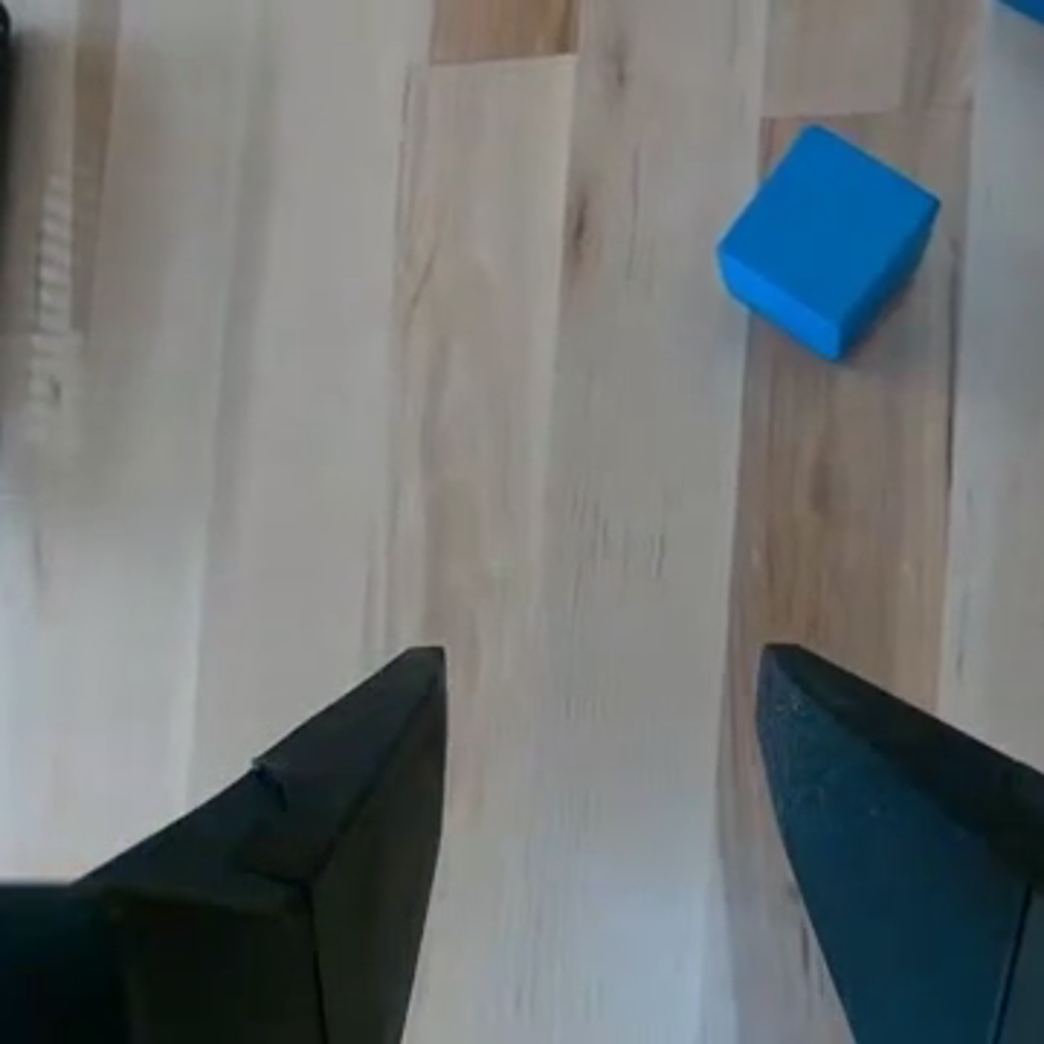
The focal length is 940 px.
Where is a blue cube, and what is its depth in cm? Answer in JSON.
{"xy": [827, 239], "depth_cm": 17.6}
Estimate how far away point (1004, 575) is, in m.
0.192
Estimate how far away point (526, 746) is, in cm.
22.0
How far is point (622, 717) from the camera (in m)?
0.214
